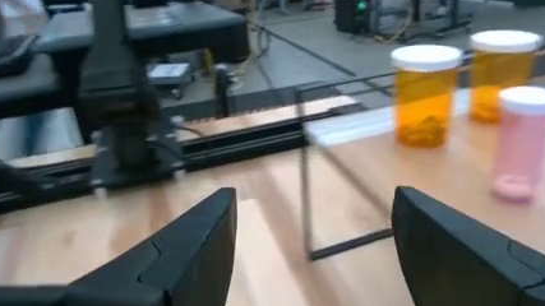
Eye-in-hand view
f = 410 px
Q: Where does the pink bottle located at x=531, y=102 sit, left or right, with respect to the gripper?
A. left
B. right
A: B.
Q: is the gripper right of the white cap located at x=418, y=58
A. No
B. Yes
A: A.
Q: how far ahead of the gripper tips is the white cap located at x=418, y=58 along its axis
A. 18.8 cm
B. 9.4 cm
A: A.
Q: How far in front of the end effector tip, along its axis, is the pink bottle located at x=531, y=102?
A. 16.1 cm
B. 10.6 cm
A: B.
